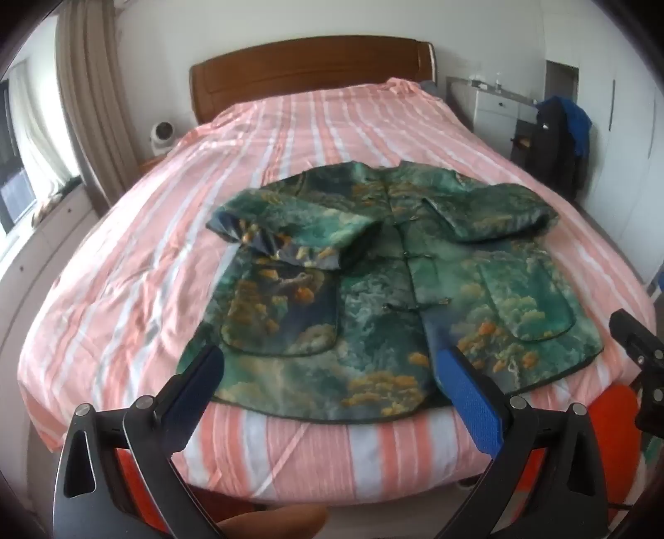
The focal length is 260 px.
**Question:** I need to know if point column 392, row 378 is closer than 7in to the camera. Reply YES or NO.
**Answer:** NO.

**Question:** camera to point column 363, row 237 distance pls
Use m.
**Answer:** 0.395

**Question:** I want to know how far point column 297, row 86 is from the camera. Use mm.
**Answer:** 1453

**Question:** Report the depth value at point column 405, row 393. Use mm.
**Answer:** 239

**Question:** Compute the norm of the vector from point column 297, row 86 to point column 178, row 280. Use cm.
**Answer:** 170.5

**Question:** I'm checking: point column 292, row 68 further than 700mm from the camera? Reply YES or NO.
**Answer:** YES.

